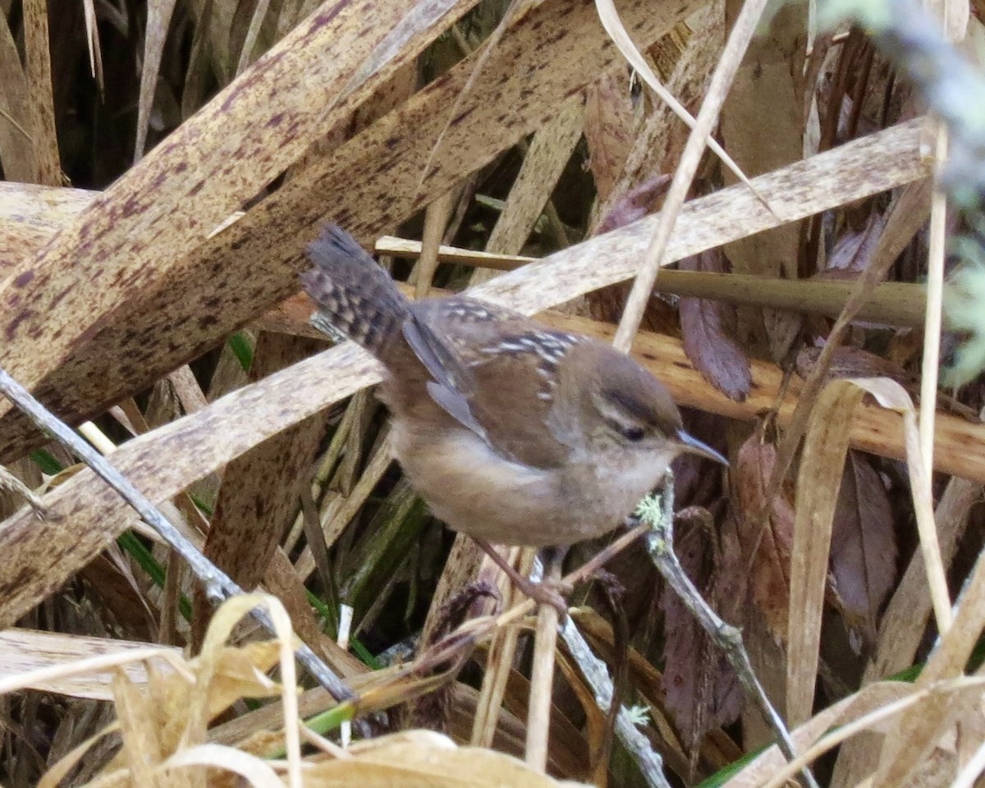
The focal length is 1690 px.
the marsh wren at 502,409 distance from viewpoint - 40.0 centimeters
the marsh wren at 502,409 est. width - 5.0 centimeters
